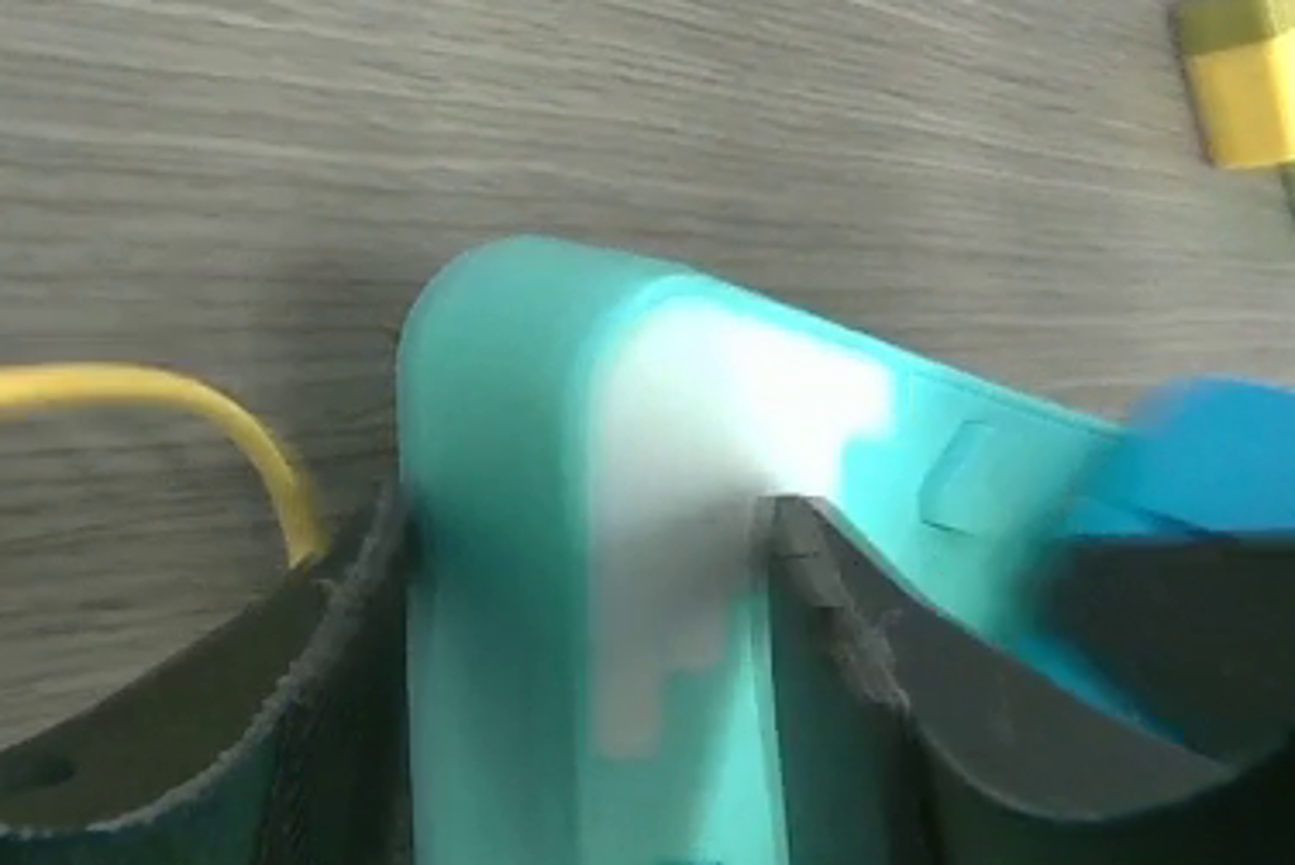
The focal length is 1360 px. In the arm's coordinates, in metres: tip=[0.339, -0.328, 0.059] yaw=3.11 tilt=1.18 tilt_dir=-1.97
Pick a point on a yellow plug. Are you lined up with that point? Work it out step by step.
Yellow plug: at (1265, 46)
Going straight down, the gripper lands at: (606, 531)
Error right in the picture ≈ 0.219 m
Error up in the picture ≈ 0.123 m
Picture right, in the arm's axes = (cos(yaw), sin(yaw)) = (cos(3.11), sin(3.11)) = (-1.000, 0.032)
Picture up, in the arm's axes = (-sin(yaw), cos(yaw)) = (-0.032, -1.000)
Move = error right * picture right + error up * picture up = 0.219 * (-1.000, 0.032) + 0.123 * (-0.032, -1.000) = (-0.223, -0.116) m
Goal = tip + move = (0.339, -0.328) + (-0.223, -0.116) = (0.116, -0.444) m
Length of the move = sqrt((-0.223)^2 + (-0.116)^2) = 0.251 m
Lined up (within 0.02 m)? 0.251 >= 0.02, so no
